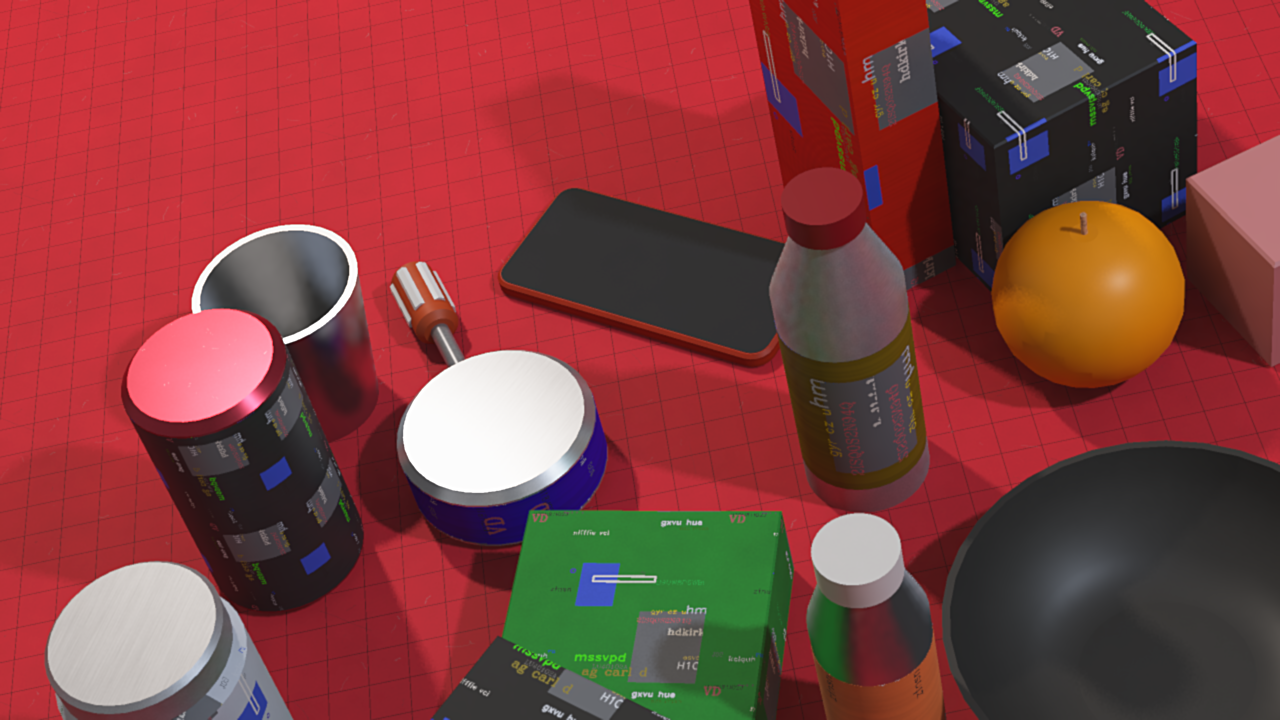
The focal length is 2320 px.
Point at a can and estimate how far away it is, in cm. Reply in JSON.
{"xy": [244, 458], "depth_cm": 88.8}
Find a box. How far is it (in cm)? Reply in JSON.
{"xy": [1059, 113], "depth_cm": 93.7}
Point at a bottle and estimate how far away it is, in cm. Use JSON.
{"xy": [871, 626], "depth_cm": 78.0}
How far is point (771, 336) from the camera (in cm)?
100.5
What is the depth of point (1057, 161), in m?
0.954
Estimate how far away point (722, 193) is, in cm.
108.2
